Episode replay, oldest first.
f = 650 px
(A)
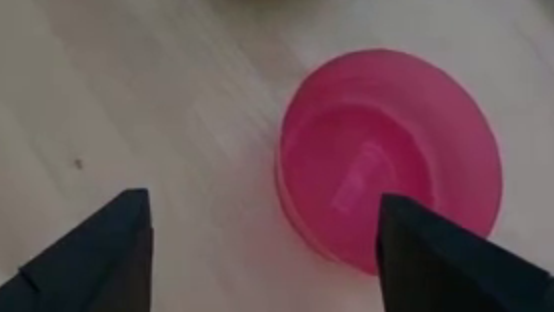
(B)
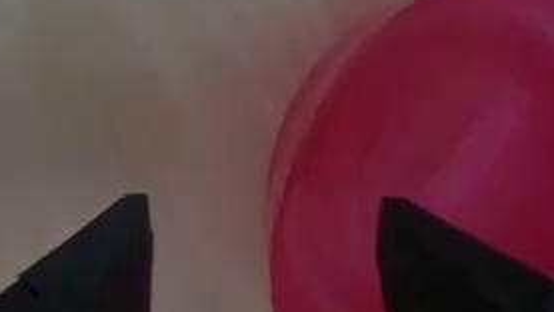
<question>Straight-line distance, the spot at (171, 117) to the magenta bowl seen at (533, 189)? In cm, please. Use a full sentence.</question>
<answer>The magenta bowl seen at (533, 189) lies at a distance from the spot at (171, 117) of about 9.9 cm.</answer>
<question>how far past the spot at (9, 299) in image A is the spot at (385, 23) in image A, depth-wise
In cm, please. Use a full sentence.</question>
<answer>The depth offset of the spot at (385, 23) in image A relative to the spot at (9, 299) in image A is 34.8 cm.</answer>
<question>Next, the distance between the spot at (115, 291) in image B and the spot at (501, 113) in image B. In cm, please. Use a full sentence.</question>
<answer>The distance of the spot at (115, 291) in image B from the spot at (501, 113) in image B is about 12.6 cm.</answer>
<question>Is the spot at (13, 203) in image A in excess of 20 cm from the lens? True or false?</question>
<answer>true</answer>
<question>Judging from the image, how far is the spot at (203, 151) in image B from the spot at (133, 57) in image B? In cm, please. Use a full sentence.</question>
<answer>distance from the spot at (203, 151) in image B to the spot at (133, 57) in image B is roughly 2.9 cm</answer>
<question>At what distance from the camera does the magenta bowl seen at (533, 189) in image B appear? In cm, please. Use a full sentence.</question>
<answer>The magenta bowl seen at (533, 189) in image B sits 18.4 cm from the camera.</answer>
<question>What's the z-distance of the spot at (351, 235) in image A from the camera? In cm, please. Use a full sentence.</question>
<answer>Along the camera's viewing axis, the spot at (351, 235) in image A is 36.9 cm out.</answer>
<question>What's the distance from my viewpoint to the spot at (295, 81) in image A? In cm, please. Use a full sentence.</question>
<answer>Measured from the camera, the spot at (295, 81) in image A is 38.6 cm away.</answer>
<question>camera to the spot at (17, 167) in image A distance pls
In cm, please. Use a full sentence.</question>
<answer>The range from the camera to the spot at (17, 167) in image A is 32.4 cm.</answer>
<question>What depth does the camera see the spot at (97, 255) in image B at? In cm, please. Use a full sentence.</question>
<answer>From the lens, the spot at (97, 255) in image B is about 8.0 cm away.</answer>
